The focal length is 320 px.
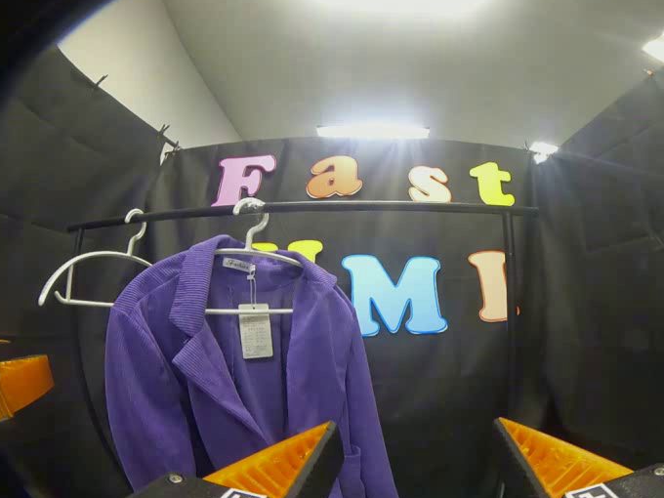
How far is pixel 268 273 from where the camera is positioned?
497 millimetres

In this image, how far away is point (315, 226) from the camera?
1156 mm

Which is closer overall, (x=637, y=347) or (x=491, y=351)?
(x=637, y=347)

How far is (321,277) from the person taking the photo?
50.1cm

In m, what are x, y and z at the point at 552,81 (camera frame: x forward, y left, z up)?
(1.688, -1.567, 1.616)

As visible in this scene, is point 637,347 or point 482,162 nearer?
point 637,347

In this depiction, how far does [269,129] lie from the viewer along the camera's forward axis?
292.3 cm

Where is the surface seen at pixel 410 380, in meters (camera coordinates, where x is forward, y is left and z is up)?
(0.876, -0.230, -0.465)

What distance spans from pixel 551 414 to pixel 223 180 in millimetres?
1677

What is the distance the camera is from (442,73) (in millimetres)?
1994

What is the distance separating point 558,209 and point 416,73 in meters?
1.803

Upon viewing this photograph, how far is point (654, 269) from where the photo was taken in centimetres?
44.7

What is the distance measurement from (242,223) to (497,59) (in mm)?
2130

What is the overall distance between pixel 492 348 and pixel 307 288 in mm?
754

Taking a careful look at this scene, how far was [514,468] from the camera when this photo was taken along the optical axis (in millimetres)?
77

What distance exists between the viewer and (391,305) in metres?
0.979

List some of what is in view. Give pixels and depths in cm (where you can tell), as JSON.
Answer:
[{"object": "black rail", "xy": [297, 206], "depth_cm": 47.8}, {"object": "empty white hanger", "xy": [82, 276]}, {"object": "purple corduroy jacket", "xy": [228, 384], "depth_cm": 36.4}]
